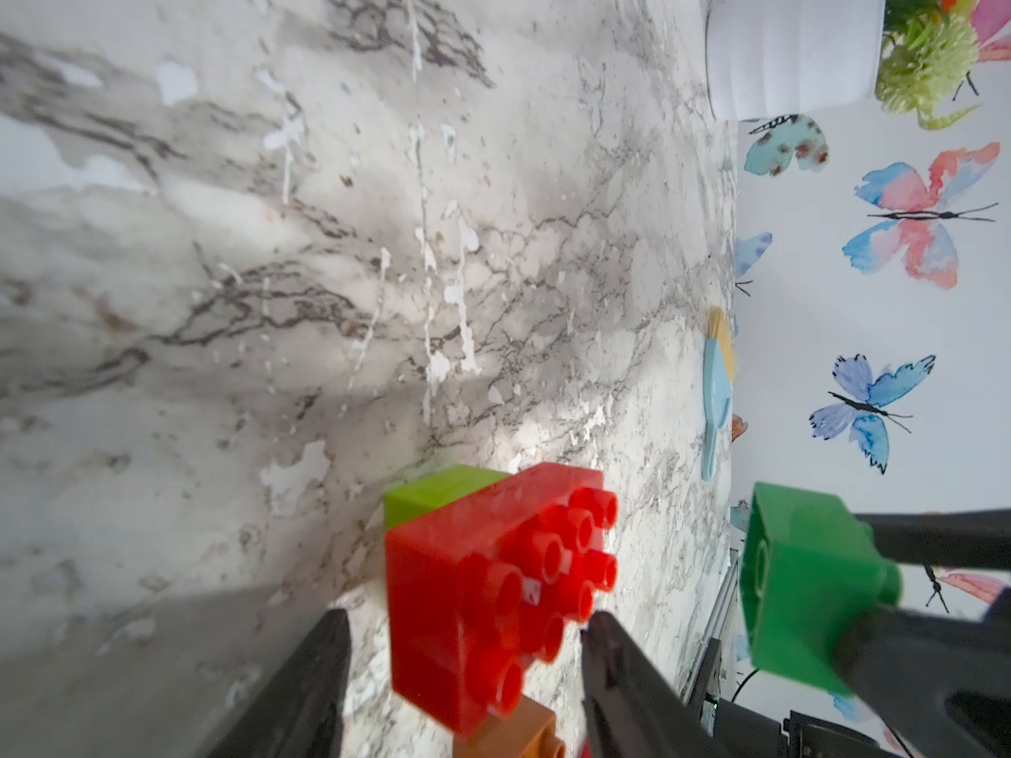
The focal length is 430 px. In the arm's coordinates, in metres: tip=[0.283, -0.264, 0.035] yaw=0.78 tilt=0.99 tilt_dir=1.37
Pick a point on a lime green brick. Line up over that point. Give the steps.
Lime green brick: pixel (429, 493)
Going straight down, the gripper lands at: (462, 627)
Error right in the picture ≈ 0.001 m
Error up in the picture ≈ 0.027 m
Picture right, in the arm's axes = (cos(yaw), sin(yaw)) = (cos(0.78), sin(0.78)) = (0.711, 0.703)
Picture up, in the arm's axes = (-sin(yaw), cos(yaw)) = (-0.703, 0.711)
Move = error right * picture right + error up * picture up = 0.001 * (0.711, 0.703) + 0.027 * (-0.703, 0.711) = (-0.018, 0.020) m
Target = tip + move = (0.283, -0.264) + (-0.018, 0.020) = (0.265, -0.244) m
Distance to move = sqrt((-0.018)^2 + 0.020^2) = 0.027 m
Lined up before moving (within 0.02 m)? 0.027 >= 0.02, so no
